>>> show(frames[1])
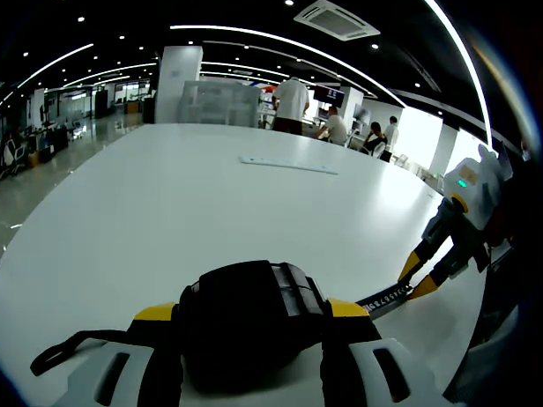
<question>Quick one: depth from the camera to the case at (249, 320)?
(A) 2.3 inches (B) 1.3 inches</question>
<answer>(A)</answer>
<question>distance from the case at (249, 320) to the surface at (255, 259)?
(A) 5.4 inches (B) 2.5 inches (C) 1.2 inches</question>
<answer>(A)</answer>
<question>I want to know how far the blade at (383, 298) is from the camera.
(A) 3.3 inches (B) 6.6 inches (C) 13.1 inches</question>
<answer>(B)</answer>
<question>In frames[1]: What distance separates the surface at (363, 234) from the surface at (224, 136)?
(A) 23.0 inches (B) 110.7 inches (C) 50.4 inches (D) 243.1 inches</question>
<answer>(A)</answer>
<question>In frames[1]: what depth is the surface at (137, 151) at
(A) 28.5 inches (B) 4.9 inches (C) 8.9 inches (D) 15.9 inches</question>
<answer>(D)</answer>
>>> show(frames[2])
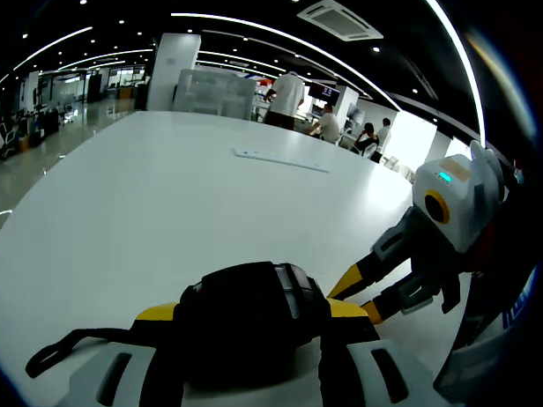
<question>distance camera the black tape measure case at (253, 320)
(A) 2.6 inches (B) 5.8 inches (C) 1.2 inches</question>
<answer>(A)</answer>
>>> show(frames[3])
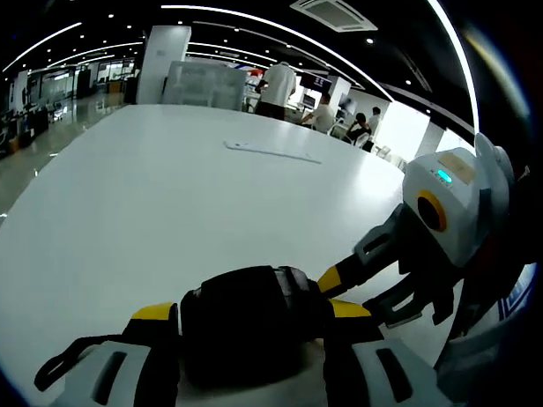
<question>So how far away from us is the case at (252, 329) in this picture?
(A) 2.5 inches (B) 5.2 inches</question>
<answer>(A)</answer>
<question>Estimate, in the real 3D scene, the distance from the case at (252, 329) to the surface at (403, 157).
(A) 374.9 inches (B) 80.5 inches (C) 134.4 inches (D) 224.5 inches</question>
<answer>(D)</answer>
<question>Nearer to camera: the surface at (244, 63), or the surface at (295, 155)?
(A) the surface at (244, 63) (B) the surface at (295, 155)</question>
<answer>(B)</answer>
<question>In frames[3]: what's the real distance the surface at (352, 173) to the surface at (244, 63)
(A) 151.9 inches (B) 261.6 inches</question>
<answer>(B)</answer>
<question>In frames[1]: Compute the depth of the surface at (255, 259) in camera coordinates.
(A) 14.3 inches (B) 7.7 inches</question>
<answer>(B)</answer>
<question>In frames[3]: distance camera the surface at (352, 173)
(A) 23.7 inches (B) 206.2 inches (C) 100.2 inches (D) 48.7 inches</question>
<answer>(A)</answer>
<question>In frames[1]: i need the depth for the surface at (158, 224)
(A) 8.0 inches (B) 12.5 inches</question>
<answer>(A)</answer>
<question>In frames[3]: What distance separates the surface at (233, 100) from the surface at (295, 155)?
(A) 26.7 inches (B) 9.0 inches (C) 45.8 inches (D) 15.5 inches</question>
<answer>(A)</answer>
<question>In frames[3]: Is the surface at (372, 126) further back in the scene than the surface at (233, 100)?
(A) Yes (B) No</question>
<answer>(A)</answer>
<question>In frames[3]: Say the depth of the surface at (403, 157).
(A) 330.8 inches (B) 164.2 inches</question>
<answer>(B)</answer>
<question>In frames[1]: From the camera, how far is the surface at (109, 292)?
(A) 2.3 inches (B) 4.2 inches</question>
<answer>(B)</answer>
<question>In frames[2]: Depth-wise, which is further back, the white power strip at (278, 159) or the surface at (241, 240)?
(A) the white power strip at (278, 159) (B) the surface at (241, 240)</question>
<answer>(A)</answer>
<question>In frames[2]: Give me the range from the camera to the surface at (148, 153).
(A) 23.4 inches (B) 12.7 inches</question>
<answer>(B)</answer>
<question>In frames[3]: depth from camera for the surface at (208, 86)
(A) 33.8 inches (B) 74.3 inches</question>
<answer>(A)</answer>
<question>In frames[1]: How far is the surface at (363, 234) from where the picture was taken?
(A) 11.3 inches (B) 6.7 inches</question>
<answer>(A)</answer>
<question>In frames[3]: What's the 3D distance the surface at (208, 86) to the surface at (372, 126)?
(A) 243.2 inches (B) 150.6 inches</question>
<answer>(B)</answer>
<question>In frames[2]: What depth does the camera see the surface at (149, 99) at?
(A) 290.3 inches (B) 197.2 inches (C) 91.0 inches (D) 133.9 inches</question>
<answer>(D)</answer>
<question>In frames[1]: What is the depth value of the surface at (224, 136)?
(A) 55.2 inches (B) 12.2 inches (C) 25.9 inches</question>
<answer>(C)</answer>
